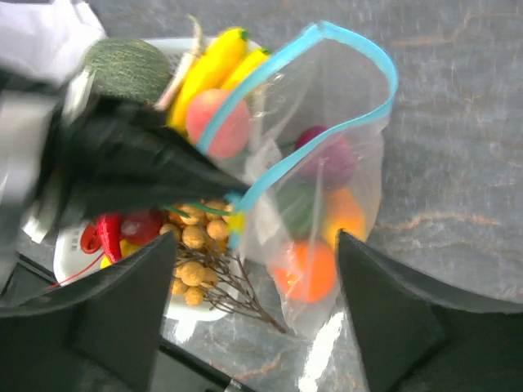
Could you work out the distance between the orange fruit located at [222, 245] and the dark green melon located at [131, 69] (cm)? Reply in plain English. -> Close to 22.6 centimetres.
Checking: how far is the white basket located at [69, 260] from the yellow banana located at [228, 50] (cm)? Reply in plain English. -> Somewhere around 34.4 centimetres.
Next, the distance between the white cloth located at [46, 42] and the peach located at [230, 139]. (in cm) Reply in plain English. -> Estimated: 48.5 centimetres.
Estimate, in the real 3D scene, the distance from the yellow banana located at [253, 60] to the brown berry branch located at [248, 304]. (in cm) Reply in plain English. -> About 26.4 centimetres.
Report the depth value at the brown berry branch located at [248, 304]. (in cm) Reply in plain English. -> Looks like 34.8 centimetres.
